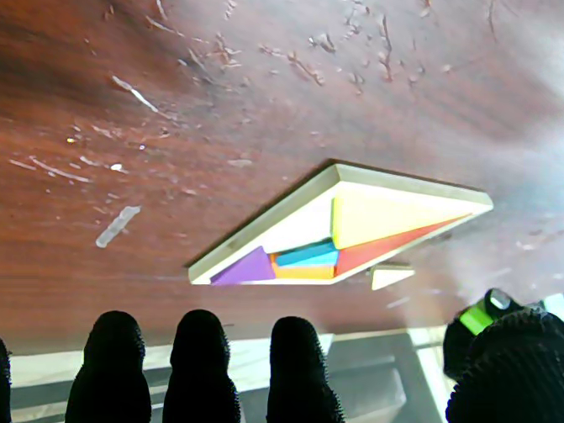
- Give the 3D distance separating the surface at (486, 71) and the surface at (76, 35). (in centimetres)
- 17.0 centimeters
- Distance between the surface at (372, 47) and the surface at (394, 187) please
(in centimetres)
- 12.1 centimeters
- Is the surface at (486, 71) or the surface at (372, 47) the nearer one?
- the surface at (372, 47)
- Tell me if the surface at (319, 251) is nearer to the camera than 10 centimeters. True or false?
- false
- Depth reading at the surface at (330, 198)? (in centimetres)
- 27.3 centimeters
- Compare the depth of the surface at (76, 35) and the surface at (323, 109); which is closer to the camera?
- the surface at (76, 35)
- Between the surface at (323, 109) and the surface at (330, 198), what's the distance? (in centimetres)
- 7.5 centimeters
